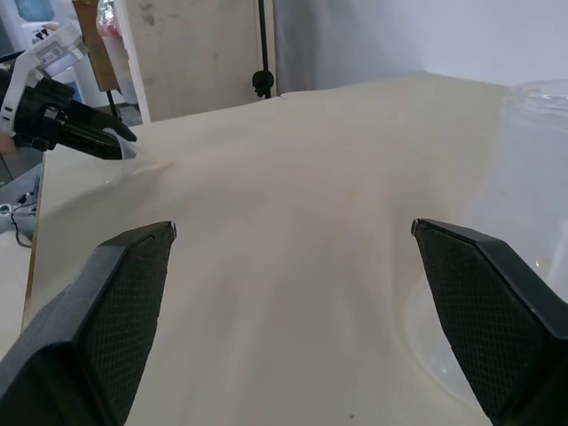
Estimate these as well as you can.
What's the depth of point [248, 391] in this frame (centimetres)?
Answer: Around 16.0 centimetres.
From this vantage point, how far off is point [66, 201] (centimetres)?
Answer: Around 35.0 centimetres.
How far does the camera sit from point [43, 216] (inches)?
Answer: 12.9 inches from the camera.
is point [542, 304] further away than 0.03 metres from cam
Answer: Yes.
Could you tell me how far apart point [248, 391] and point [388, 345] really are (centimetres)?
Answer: About 7.4 centimetres.
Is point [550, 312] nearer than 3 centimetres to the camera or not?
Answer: No.
